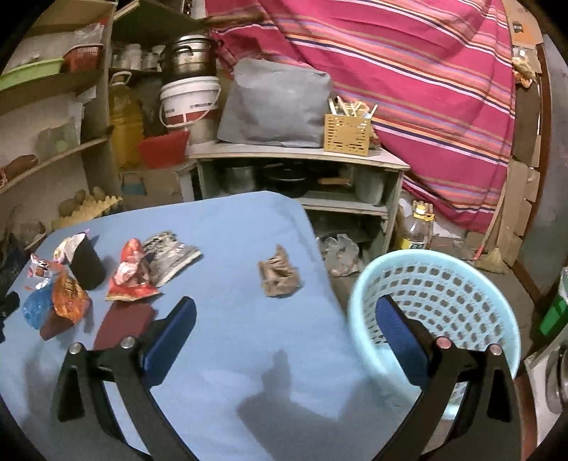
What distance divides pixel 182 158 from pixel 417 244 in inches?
43.71

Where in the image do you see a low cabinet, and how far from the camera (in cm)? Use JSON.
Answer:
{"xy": [302, 155], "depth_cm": 66.0}

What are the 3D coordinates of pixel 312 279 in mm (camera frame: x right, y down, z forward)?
(34, 58, 266)

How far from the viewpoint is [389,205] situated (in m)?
0.731

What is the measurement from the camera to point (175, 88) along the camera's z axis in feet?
2.345

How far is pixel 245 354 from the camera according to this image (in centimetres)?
18.1

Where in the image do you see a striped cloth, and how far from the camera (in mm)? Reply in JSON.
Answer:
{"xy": [408, 71], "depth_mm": 703}

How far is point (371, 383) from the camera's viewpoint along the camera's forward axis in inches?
5.78

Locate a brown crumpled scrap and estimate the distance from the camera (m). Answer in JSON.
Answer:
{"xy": [280, 275], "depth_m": 0.233}

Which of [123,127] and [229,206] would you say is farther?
[123,127]

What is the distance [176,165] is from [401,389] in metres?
0.869

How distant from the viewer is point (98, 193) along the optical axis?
0.646m

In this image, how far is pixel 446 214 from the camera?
1.047 m

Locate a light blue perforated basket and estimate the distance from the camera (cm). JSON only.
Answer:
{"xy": [443, 305], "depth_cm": 28.1}

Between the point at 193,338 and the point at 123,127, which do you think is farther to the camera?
the point at 123,127

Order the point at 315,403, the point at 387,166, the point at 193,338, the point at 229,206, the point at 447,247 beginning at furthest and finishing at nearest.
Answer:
the point at 447,247 → the point at 387,166 → the point at 229,206 → the point at 193,338 → the point at 315,403

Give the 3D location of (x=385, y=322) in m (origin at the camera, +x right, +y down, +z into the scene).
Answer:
(0.049, 0.044, 0.092)

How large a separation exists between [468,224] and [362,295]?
1.406 metres

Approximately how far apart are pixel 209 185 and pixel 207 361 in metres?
0.755

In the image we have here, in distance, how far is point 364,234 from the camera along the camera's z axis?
1.002 metres

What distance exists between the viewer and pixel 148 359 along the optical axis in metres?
0.056
